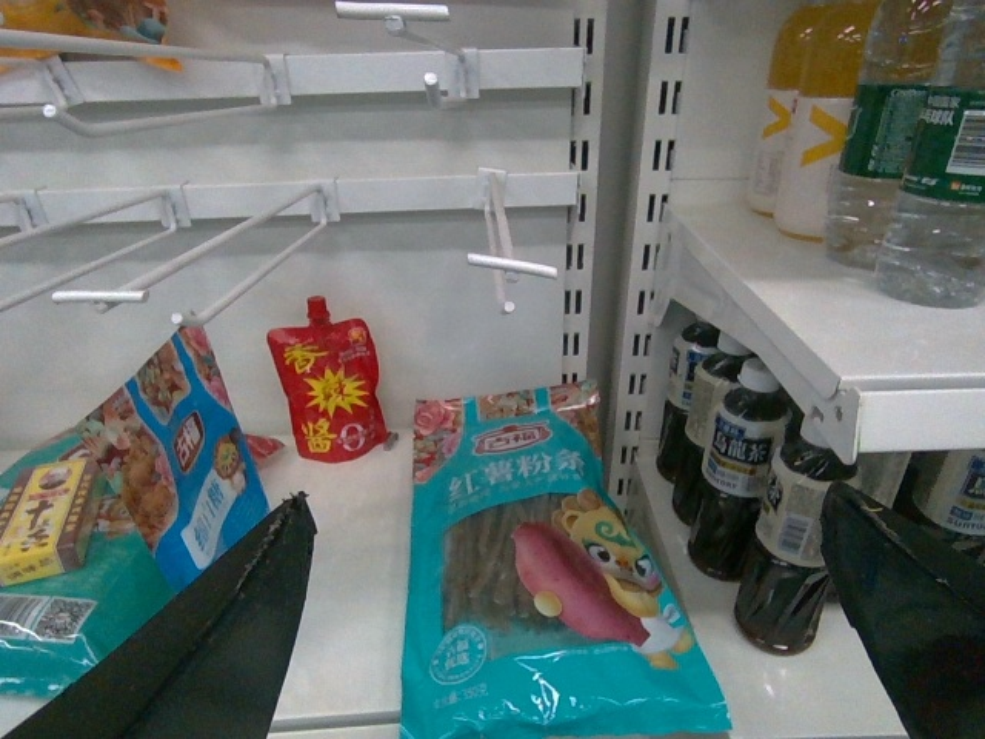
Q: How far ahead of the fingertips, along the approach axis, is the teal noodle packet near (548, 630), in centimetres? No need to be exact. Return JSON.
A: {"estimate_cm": 19}
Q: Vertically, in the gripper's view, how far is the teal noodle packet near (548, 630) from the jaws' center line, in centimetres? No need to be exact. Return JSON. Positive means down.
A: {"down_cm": 28}
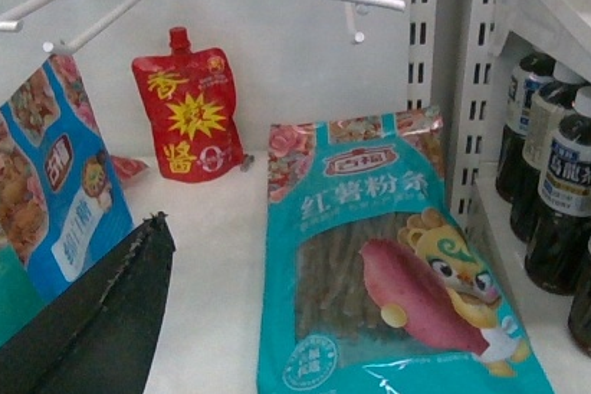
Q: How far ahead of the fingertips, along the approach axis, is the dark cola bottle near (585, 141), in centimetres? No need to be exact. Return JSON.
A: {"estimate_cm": 33}
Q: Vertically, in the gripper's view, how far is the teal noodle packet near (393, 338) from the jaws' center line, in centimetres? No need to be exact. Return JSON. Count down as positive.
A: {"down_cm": 27}
